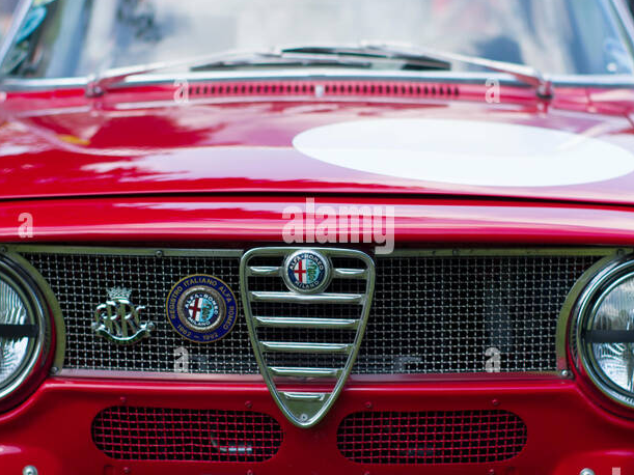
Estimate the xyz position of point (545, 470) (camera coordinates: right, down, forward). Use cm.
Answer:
(39, 40, 258)

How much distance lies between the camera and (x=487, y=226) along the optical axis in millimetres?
2496

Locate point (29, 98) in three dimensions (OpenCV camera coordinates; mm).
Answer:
(-676, -328, 3576)

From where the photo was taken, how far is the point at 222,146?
2816 mm

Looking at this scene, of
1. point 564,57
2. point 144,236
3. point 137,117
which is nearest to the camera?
point 144,236

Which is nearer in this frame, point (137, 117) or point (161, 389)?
point (161, 389)

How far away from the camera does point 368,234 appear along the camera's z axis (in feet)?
8.18

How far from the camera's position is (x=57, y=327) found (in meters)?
2.59

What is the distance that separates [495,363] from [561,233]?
26cm

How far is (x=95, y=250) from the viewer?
255 centimetres

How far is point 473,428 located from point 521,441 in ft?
0.28

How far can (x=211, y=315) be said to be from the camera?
8.39 ft

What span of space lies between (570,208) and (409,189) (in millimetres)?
274

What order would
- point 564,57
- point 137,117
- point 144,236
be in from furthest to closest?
point 564,57, point 137,117, point 144,236

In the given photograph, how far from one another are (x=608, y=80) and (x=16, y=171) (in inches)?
61.5

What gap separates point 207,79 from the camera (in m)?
3.47

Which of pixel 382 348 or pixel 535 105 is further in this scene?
pixel 535 105

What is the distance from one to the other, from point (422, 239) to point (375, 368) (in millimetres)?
255

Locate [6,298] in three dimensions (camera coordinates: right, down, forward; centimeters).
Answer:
(-53, 10, 257)

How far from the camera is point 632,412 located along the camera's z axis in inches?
101

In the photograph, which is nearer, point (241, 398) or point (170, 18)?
point (241, 398)

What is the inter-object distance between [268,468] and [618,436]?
601mm

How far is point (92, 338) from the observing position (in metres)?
2.60
